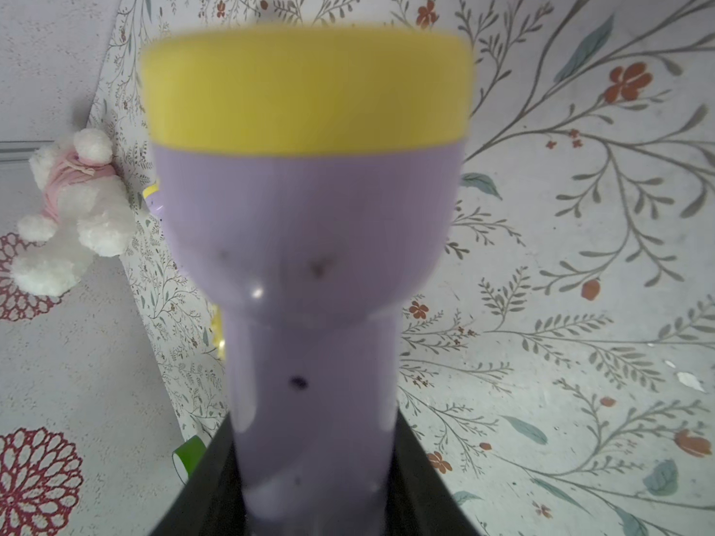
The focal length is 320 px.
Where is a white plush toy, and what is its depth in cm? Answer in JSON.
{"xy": [84, 225], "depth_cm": 46.0}
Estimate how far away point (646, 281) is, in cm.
15.7
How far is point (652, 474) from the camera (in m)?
0.17
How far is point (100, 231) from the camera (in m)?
0.46
